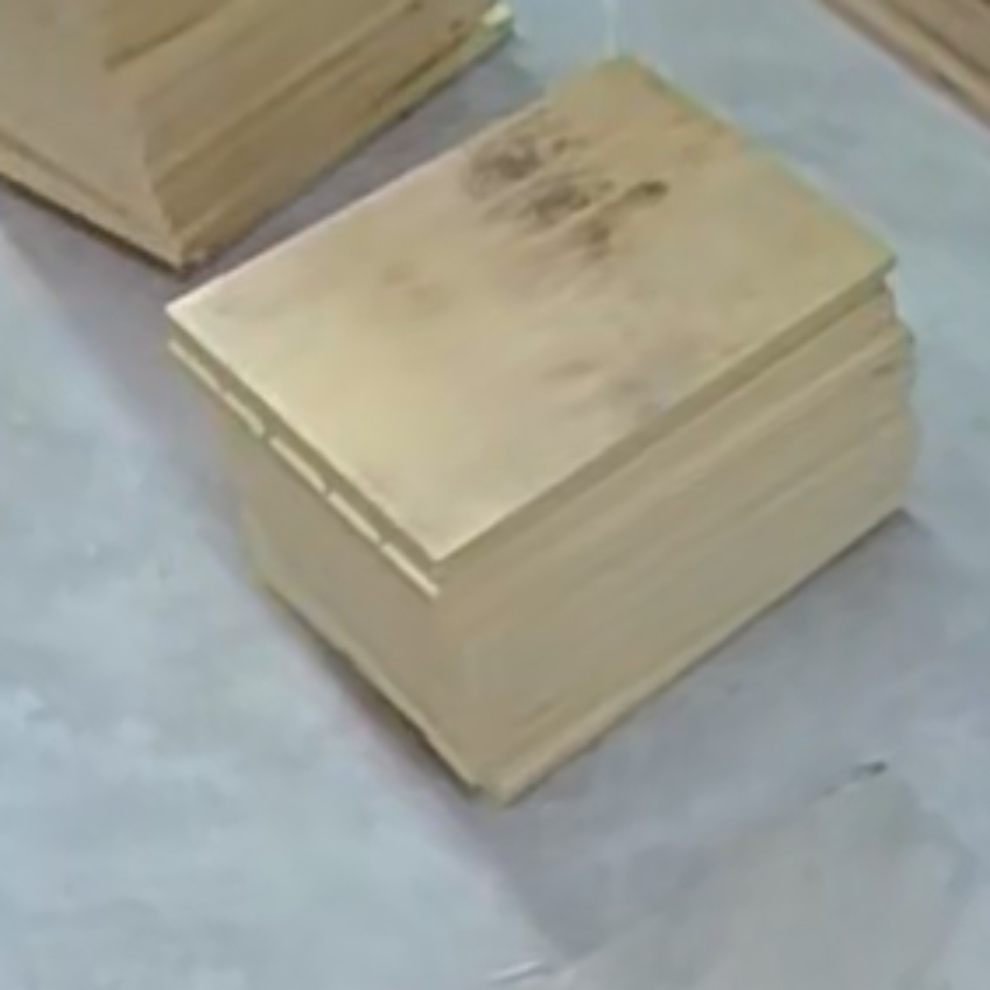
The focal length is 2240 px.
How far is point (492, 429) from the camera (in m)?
0.38
